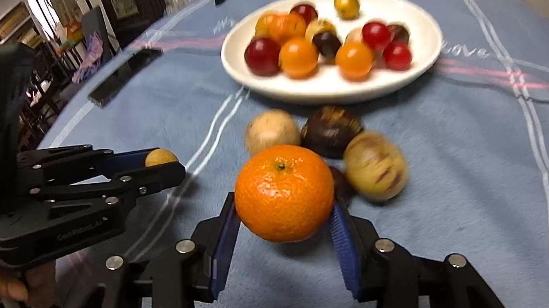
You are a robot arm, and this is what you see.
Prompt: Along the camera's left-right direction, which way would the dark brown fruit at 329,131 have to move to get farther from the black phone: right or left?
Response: right

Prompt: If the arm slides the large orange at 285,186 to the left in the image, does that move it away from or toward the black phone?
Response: toward

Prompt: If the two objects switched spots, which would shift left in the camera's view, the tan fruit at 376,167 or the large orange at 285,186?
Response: the tan fruit

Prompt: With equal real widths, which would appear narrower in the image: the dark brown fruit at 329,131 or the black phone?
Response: the black phone

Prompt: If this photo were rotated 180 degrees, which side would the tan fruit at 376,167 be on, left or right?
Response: left

